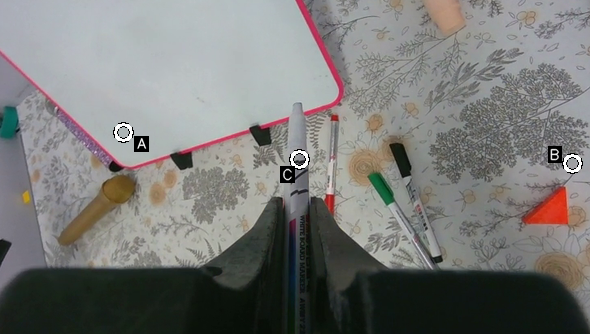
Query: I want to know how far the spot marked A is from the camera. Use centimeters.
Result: 54.1 centimetres
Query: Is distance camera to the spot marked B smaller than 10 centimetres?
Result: no
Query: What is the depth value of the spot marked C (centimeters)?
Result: 14.9 centimetres
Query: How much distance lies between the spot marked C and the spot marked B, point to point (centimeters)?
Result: 32.5 centimetres
